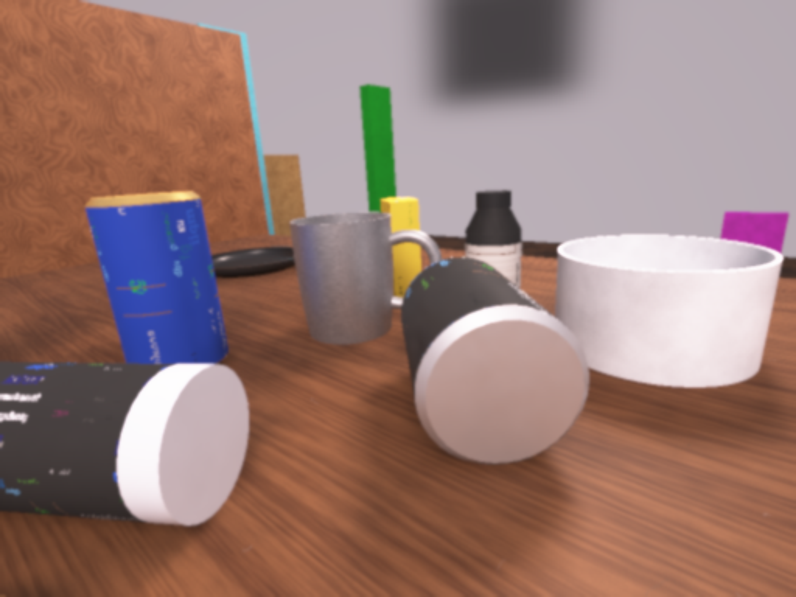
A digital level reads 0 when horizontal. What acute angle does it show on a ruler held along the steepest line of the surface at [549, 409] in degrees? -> 90
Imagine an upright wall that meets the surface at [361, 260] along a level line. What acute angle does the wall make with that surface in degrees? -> 1
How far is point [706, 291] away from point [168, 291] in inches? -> 12.3
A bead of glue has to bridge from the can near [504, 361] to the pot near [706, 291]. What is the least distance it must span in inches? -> 1.5
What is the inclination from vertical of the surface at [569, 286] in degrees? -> 0
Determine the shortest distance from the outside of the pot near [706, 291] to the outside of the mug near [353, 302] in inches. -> 3.3
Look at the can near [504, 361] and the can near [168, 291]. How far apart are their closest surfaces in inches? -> 5.2
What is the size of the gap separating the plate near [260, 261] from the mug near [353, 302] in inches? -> 8.4
